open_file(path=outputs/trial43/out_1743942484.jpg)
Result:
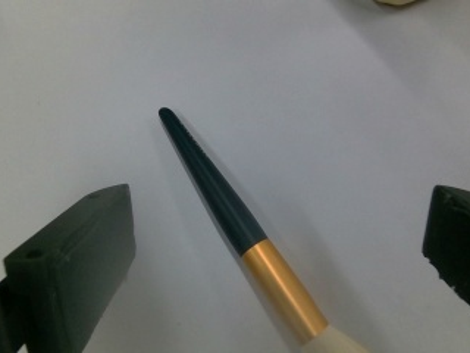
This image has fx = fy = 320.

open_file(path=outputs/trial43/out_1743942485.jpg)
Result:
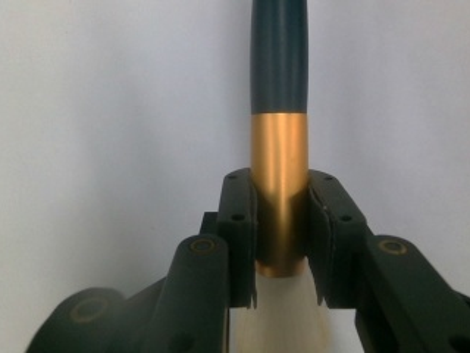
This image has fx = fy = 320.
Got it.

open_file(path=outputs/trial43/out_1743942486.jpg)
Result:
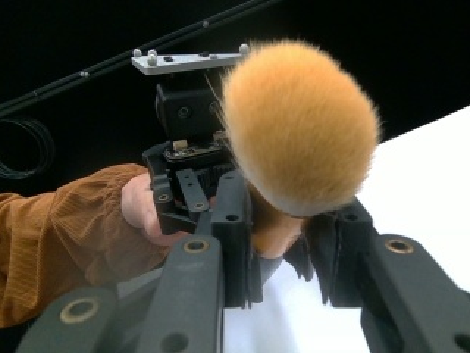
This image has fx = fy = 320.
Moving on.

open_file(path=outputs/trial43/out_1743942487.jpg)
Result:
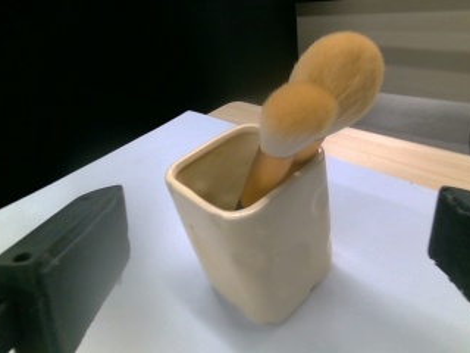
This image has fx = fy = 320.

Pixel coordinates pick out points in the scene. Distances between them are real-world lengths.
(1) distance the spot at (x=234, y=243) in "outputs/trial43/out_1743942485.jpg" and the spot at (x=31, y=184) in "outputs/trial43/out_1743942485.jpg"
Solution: ~5 inches
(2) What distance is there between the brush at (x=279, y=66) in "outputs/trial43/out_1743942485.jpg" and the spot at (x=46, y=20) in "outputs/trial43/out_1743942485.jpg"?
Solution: About 5 inches apart.
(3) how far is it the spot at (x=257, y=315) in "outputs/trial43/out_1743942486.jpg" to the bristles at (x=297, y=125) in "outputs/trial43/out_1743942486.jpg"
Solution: Looks like 10 inches.
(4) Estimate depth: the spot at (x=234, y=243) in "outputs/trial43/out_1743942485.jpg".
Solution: It's roughly 3 inches from the lens.
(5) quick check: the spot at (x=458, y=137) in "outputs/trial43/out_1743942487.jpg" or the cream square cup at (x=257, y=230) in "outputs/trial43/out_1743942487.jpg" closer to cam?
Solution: That's the cream square cup at (x=257, y=230) in "outputs/trial43/out_1743942487.jpg".
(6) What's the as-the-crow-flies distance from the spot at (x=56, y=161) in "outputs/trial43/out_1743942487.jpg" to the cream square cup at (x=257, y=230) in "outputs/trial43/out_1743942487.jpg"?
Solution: It's about 37 inches.
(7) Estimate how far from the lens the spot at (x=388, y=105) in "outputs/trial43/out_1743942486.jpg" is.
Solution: I'd estimate 44 inches.
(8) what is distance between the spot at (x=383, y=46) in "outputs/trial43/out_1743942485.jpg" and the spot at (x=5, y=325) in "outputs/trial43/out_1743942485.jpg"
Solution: Straight line: 8 inches.
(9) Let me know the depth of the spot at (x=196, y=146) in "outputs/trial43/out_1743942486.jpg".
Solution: It's roughly 8 inches from the lens.
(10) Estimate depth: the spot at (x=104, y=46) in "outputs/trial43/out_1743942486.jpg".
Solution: It's about 41 inches away.
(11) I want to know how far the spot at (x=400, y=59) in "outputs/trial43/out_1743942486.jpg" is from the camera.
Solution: About 42 inches.
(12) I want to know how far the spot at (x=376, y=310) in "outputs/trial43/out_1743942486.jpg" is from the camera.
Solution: Depth: 3 inches.
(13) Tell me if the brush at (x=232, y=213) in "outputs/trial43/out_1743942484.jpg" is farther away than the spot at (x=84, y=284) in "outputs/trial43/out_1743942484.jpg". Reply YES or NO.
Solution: YES
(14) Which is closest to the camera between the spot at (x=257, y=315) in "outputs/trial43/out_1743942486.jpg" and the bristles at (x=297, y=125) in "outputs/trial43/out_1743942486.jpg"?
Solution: The bristles at (x=297, y=125) in "outputs/trial43/out_1743942486.jpg" is closest.
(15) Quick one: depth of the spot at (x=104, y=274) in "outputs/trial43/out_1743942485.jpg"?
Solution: Roughly 6 inches.
